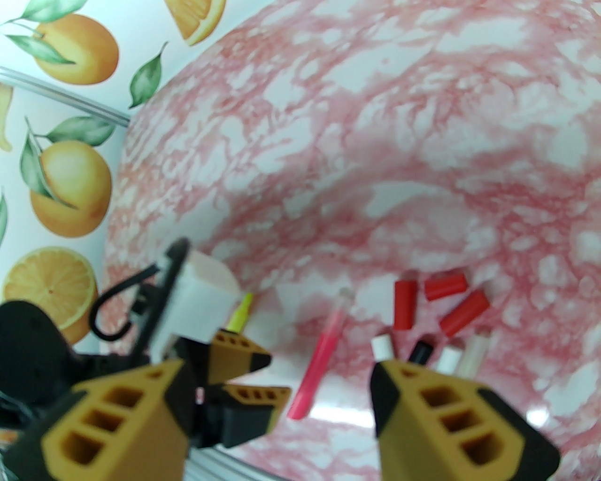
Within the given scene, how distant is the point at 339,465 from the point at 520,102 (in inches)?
13.94

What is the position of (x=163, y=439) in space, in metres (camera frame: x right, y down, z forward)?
(-0.032, 0.056, 0.063)

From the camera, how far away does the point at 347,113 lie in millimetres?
298

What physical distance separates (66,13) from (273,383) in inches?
30.69

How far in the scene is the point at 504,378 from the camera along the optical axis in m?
0.156

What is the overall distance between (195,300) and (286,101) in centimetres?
28.2

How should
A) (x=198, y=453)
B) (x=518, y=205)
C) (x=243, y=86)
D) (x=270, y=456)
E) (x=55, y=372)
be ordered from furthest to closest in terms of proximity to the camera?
(x=243, y=86)
(x=198, y=453)
(x=270, y=456)
(x=518, y=205)
(x=55, y=372)

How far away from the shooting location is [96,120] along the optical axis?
778 mm

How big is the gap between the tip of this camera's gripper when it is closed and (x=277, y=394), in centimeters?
14.1

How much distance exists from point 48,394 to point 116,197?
701 mm

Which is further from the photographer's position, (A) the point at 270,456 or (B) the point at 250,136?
(B) the point at 250,136

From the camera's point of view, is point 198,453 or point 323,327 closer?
point 323,327

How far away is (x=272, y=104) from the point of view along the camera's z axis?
0.376 metres

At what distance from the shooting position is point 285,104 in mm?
361

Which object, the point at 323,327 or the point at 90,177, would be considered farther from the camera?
the point at 90,177

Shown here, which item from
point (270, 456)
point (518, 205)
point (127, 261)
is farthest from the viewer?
point (127, 261)

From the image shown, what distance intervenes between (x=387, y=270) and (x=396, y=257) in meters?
0.013

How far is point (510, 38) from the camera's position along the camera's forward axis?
18.5 centimetres

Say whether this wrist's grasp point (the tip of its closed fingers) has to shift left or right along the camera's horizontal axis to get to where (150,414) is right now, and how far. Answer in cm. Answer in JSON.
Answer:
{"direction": "left", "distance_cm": 3.4}

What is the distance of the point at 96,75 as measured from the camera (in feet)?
2.089

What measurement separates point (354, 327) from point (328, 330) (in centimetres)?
2.2

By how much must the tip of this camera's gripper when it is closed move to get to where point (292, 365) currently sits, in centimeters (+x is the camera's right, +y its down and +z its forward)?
(0.7, 8.3, 18.9)

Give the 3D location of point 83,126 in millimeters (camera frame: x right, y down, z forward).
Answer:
(-586, -297, 743)

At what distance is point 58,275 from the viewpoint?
0.651 meters

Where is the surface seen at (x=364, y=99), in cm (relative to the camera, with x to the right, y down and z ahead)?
(8.2, -12.8, 28.8)

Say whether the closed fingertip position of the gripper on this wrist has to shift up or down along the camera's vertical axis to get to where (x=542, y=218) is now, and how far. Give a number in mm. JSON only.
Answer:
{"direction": "up", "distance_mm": 55}

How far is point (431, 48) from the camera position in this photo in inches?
9.60
